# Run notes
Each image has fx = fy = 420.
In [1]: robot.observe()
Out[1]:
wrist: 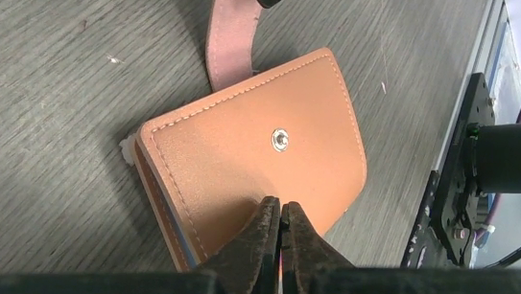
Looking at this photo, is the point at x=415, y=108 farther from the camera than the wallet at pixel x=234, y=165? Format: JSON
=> {"answer": true}
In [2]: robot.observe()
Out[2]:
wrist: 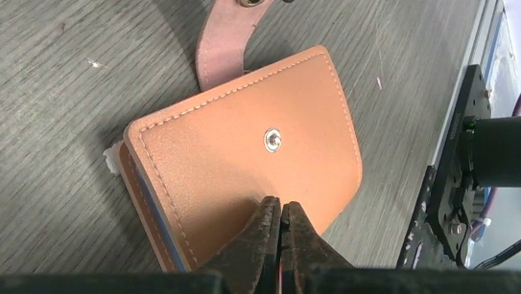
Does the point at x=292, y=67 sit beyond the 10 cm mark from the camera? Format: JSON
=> {"answer": true}
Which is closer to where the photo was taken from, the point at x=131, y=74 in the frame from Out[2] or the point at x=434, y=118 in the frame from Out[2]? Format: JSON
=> {"answer": "point at x=131, y=74 in the frame from Out[2]"}
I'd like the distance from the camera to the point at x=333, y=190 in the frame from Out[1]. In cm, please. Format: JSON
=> {"answer_cm": 18.1}
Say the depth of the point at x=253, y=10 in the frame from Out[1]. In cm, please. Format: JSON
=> {"answer_cm": 15.0}
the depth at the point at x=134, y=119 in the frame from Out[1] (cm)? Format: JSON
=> {"answer_cm": 13.4}
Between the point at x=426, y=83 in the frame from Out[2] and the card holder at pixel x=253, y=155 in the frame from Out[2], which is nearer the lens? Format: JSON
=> {"answer": "card holder at pixel x=253, y=155 in the frame from Out[2]"}
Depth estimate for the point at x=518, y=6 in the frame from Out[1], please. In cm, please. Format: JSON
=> {"answer_cm": 55.3}
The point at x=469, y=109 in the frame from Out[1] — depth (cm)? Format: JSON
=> {"answer_cm": 38.0}
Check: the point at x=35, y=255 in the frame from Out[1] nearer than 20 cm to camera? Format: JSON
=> {"answer": true}
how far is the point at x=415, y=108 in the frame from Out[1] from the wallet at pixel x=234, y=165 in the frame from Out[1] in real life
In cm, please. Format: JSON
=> {"answer_cm": 21.0}
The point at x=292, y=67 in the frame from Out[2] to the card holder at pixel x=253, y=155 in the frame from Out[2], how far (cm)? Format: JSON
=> {"answer_cm": 4.3}
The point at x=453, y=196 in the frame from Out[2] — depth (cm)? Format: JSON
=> {"answer_cm": 33.3}
